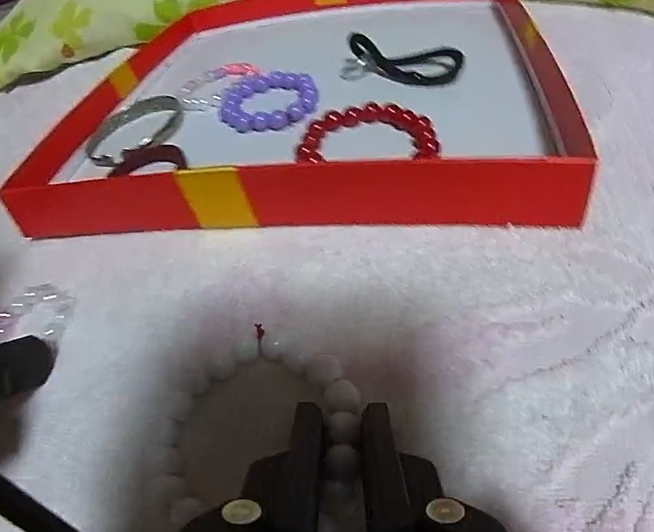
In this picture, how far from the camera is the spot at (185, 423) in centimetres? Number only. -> 13.9
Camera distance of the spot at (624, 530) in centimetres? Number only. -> 9.3
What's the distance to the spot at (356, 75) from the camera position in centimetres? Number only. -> 26.9
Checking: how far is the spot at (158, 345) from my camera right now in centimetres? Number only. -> 16.2
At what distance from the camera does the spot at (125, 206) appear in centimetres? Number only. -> 19.6
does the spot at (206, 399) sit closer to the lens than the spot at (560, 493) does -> Nope
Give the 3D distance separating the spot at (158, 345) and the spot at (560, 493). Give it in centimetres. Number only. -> 13.4
